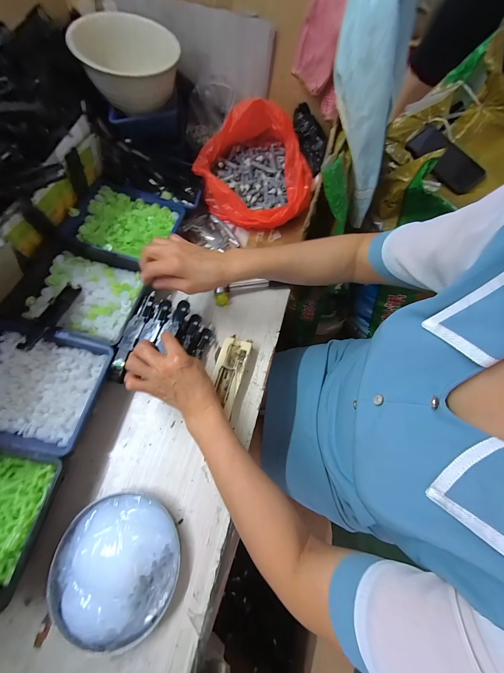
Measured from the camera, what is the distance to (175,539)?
30.7 cm

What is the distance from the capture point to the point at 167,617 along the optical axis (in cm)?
28.4

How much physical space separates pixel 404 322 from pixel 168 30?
625mm

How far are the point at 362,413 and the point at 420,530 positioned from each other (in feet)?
0.37

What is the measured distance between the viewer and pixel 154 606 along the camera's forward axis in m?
0.29

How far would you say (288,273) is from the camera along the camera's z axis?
1.171 feet

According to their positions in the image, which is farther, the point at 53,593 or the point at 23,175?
the point at 23,175

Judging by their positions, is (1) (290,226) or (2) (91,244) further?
(1) (290,226)

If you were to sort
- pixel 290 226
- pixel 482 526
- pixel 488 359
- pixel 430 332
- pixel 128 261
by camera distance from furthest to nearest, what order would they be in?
1. pixel 290 226
2. pixel 128 261
3. pixel 430 332
4. pixel 488 359
5. pixel 482 526

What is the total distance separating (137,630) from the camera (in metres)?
0.28

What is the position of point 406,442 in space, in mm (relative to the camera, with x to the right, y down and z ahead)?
(143, 98, 230)

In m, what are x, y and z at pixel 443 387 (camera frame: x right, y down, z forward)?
(0.169, 0.045, 0.220)

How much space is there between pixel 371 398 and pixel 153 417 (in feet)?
0.99

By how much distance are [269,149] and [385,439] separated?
0.61 meters

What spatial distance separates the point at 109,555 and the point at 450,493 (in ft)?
1.19

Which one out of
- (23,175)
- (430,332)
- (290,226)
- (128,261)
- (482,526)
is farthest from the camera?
(290,226)

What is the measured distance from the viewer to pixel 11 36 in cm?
41.3

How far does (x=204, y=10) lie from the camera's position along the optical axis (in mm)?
418

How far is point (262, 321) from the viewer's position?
44.1 cm

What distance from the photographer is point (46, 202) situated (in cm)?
37.9

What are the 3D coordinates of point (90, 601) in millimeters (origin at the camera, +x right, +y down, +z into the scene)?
(-179, 292, 275)

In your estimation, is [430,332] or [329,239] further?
[329,239]

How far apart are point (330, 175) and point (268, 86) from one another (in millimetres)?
320
